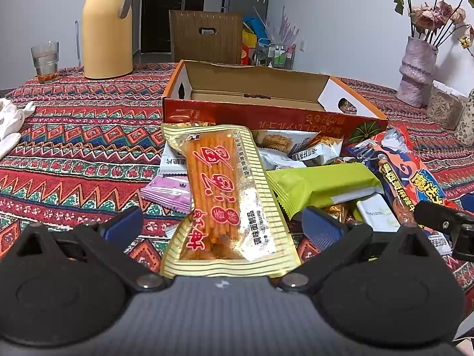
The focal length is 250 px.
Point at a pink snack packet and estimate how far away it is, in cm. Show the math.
Location: (170, 192)
Opposite edges: (163, 206), (174, 176)
Apparent size = sqrt((174 - 163)**2 + (206 - 176)**2) = 32 px
Real size ~ 3.2 cm
Distance = focal length * real size / apparent size = 250 * 3.2 / 32 = 25.0 cm
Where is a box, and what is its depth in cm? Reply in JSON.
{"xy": [269, 91], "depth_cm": 51.6}
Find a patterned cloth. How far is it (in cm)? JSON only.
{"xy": [90, 145], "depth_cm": 30.9}
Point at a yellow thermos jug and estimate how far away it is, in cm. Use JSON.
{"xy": [107, 11], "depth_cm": 48.9}
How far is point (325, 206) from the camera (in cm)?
20.4
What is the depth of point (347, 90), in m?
0.432
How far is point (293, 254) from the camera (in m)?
0.161
